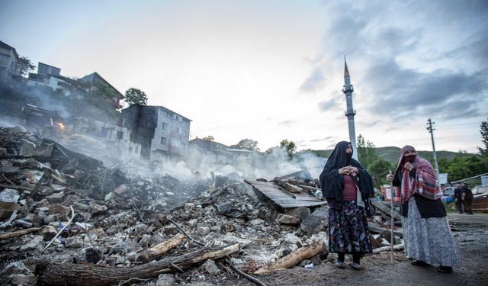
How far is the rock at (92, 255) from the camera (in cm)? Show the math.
Edge pixels: (84, 255), (101, 255)
Physical size ≈ 27.9 cm
Size in pixels = 101 − 84 = 17 px
Focal length ≈ 210 px
Distance = focal length × physical size / size in pixels = 210 × 27.9 / 17 = 344.6 cm
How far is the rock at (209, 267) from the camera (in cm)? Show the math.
Edge pixels: (199, 269), (219, 269)
Physical size ≈ 30.6 cm
Size in pixels = 219 − 199 = 20 px
Distance = focal length × physical size / size in pixels = 210 × 30.6 / 20 = 321.3 cm
